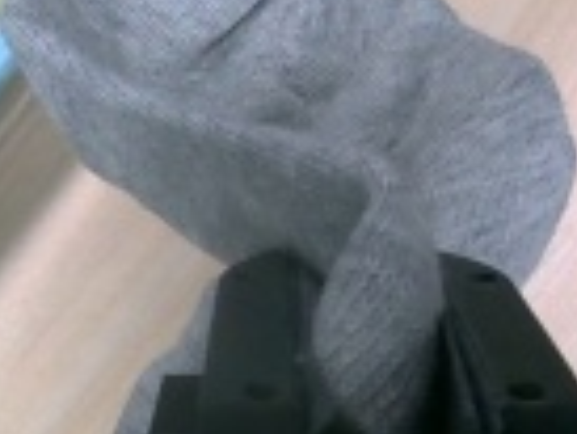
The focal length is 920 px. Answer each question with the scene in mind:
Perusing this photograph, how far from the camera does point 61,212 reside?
0.242m

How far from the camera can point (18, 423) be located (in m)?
0.240

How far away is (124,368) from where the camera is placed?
247 millimetres

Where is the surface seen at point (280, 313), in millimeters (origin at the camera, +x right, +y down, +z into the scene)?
(-1, 10, 94)

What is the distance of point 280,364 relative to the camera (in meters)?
0.083

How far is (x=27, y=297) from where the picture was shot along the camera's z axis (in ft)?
0.788

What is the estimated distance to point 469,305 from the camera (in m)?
0.095

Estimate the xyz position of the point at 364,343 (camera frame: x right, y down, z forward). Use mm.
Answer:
(7, 13, 90)

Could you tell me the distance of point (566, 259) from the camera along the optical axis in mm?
275

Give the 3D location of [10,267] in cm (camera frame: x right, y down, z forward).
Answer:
(-7.3, 1.4, 23.9)

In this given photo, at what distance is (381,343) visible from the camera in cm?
9.0

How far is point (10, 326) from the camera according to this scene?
239 millimetres
